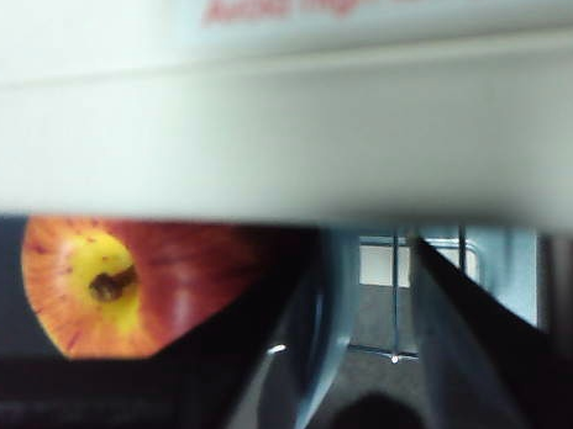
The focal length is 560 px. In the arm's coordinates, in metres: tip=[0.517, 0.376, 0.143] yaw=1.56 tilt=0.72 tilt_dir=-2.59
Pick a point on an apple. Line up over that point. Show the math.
Apple: at (120, 281)
Where the gripper would land: (368, 252)
Error right in the image: about -0.050 m
Error up in the image: about -0.008 m
Image right, in the arm's axes = (cos(yaw), sin(yaw)) = (cos(1.56), sin(1.56)) = (0.011, 1.000)
Image up, in the arm's axes = (-sin(yaw), cos(yaw)) = (-1.000, 0.011)
Move = error right * image right + error up * image up = -0.050 * (0.011, 1.000) + (-0.008) * (-1.000, 0.011) = (0.007, -0.050) m
Goal = tip + move = (0.517, 0.376) + (0.007, -0.050) = (0.524, 0.326) m
Distance to move = sqrt(0.007^2 + (-0.050)^2) = 0.050 m
Already lined up (within 0.02 m)? 0.050 >= 0.02, so no
